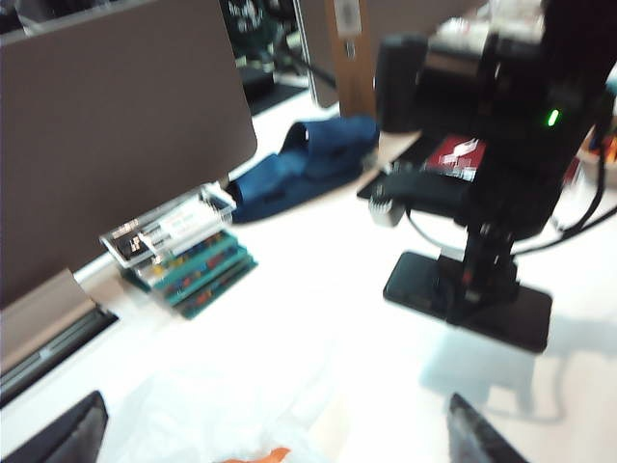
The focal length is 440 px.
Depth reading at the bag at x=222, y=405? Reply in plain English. In camera coordinates, the bag at x=222, y=405 has a depth of 45.2cm.
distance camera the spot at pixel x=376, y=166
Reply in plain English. The distance between the camera and the spot at pixel x=376, y=166 comes out to 79.1cm.
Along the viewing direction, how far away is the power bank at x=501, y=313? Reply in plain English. Seen from the camera, the power bank at x=501, y=313 lies at a depth of 37.0cm.
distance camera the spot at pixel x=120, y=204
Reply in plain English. The z-distance from the camera to the spot at pixel x=120, y=204 is 68.6cm.
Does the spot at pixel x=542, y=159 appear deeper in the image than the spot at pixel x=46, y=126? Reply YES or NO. NO
